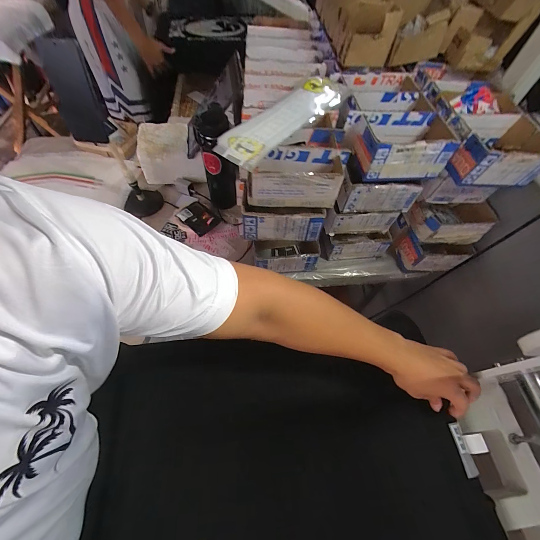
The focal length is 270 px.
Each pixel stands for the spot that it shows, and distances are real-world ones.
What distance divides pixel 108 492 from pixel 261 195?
48.0 cm

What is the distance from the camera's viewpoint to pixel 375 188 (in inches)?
21.00

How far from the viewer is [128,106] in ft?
4.691

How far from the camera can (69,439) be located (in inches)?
8.74

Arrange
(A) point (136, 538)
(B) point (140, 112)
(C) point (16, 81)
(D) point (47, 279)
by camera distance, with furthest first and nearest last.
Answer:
(C) point (16, 81) > (B) point (140, 112) > (A) point (136, 538) > (D) point (47, 279)

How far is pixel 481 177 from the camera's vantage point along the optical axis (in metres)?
0.496

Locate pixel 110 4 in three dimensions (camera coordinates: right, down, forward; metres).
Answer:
(-0.646, -1.071, 1.072)

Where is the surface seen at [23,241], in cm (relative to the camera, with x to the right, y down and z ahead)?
(-13.2, -1.5, 14.2)

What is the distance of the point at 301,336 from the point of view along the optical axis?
313 millimetres

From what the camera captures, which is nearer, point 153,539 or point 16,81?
point 153,539

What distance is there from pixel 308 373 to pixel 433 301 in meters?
0.443

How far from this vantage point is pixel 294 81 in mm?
596

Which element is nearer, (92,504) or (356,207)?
(92,504)

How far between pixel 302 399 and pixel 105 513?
0.304 metres

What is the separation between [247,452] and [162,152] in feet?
2.474

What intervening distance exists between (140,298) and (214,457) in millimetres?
339

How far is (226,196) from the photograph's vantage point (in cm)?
86.3

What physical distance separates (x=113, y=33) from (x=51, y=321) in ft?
5.089

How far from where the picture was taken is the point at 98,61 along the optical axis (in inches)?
52.15

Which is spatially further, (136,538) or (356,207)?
(356,207)

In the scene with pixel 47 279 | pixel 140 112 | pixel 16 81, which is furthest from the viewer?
pixel 16 81

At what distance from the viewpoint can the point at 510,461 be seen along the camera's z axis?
495 millimetres

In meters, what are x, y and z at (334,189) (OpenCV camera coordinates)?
(0.107, -0.135, 0.442)
